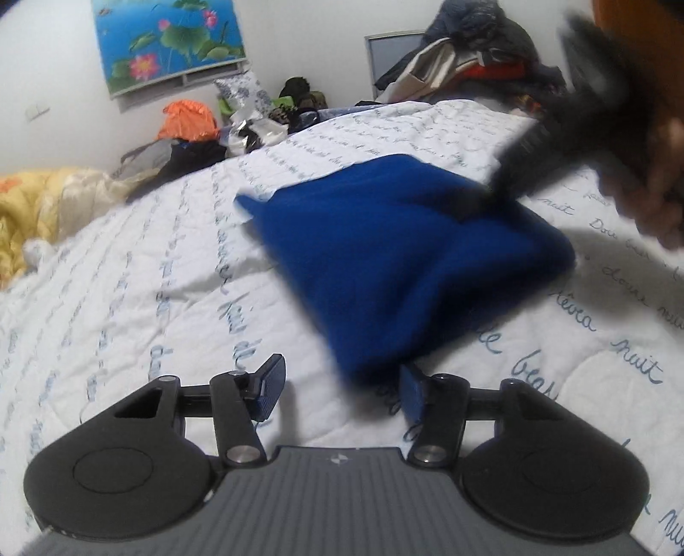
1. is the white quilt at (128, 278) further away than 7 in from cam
Yes.
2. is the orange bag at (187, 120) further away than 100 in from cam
No.
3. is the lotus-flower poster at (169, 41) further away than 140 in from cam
No.
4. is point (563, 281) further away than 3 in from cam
Yes.
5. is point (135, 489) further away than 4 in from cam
No.
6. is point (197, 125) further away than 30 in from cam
Yes.
